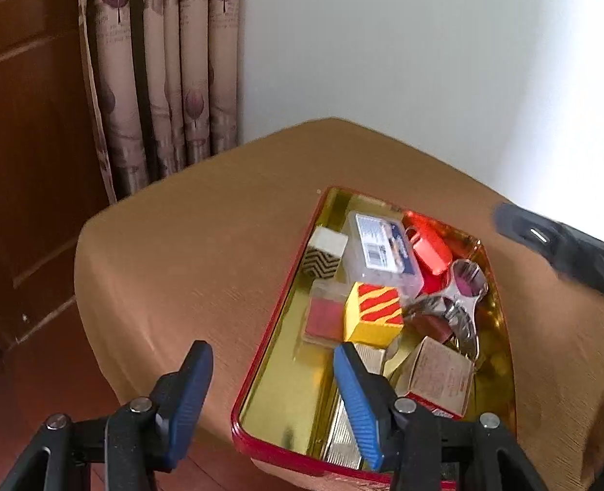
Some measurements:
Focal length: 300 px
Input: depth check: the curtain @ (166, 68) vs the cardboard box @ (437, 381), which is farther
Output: the curtain
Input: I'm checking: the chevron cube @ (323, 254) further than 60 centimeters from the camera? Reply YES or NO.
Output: NO
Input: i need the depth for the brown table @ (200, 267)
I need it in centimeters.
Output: 25.7 centimeters
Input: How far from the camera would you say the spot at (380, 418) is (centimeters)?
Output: 6.9 centimeters
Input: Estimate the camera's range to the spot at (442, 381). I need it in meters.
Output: 0.148 meters
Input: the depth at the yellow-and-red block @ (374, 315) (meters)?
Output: 0.167 meters
